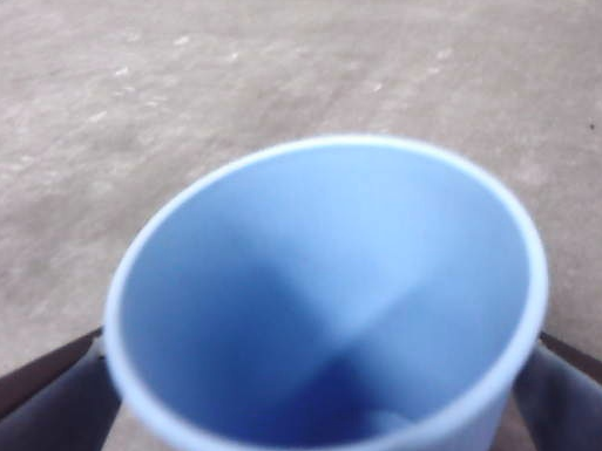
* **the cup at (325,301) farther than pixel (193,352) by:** 3.3 cm.
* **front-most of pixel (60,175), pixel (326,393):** Pixel (326,393).
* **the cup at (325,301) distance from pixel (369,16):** 40.2 cm.
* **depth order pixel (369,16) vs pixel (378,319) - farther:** Pixel (369,16).
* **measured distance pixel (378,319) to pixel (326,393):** 3.1 cm.
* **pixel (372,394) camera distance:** 16.7 cm.
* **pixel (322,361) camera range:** 15.9 cm.
